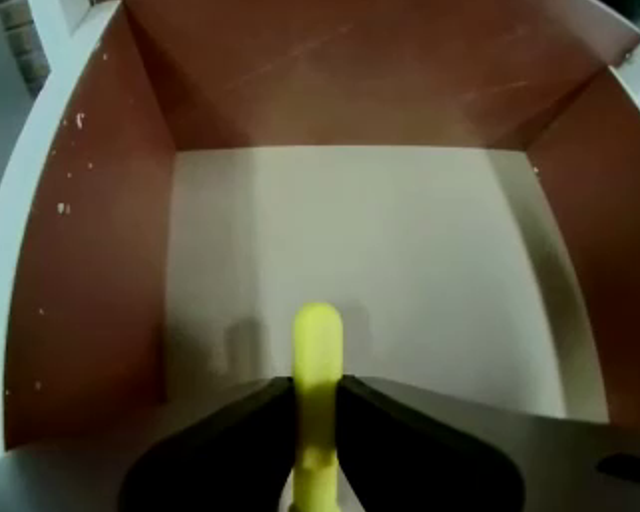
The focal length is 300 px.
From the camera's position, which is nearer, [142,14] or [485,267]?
[142,14]

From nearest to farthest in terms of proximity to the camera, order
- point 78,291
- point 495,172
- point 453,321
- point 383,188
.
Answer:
1. point 78,291
2. point 453,321
3. point 383,188
4. point 495,172

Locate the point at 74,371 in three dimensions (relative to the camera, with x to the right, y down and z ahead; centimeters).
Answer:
(-6.5, 3.3, 6.5)

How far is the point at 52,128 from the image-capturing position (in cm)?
5.9

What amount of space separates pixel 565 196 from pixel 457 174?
0.292 ft

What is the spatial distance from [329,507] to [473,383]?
3.89 inches

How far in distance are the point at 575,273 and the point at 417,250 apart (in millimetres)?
134

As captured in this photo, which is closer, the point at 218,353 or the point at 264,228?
the point at 218,353

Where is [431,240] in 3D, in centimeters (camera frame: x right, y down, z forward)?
(6.9, -0.9, 18.0)

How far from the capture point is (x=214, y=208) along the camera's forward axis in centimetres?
16.6

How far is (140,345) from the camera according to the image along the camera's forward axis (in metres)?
0.111

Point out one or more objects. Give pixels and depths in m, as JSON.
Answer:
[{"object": "yellow-handled screwdriver", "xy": [316, 331], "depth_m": 0.111}, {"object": "drawer", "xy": [361, 242], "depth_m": 0.173}]

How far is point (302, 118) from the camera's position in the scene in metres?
0.165

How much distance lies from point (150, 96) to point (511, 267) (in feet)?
0.768

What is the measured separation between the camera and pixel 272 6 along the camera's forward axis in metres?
0.097

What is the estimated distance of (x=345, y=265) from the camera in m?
0.166

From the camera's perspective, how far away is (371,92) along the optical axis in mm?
151

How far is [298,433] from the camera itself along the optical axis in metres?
0.108
